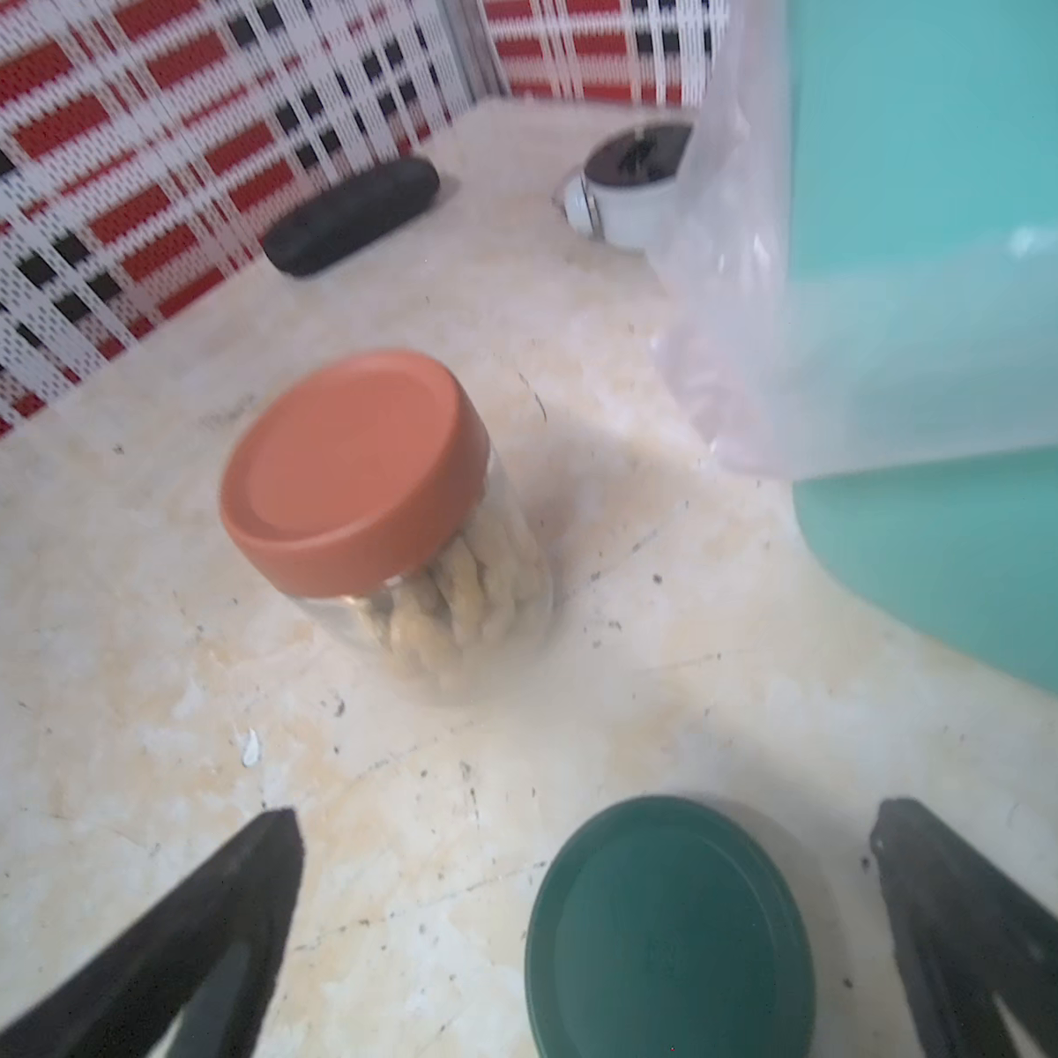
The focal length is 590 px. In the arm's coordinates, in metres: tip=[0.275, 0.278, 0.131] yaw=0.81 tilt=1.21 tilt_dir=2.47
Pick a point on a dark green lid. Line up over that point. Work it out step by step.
Dark green lid: pixel (668, 927)
Going straight down, the gripper lands at: (659, 965)
Error right in the picture ≈ 0.003 m
Error up in the picture ≈ 0.008 m
Picture right, in the arm's axes = (cos(yaw), sin(yaw)) = (cos(0.81), sin(0.81)) = (0.689, 0.724)
Picture up, in the arm's axes = (-sin(yaw), cos(yaw)) = (-0.724, 0.689)
Move = error right × picture right + error up × picture up = 0.003 × (0.689, 0.724) + 0.008 × (-0.724, 0.689) = (-0.004, 0.008) m
Target = tip + move = (0.275, 0.278) + (-0.004, 0.008) = (0.271, 0.286) m
Distance to move = √((-0.004)² + 0.008²) = 0.009 m
Lined up before moving (within 0.02 m)? 0.009 < 0.02, so yes
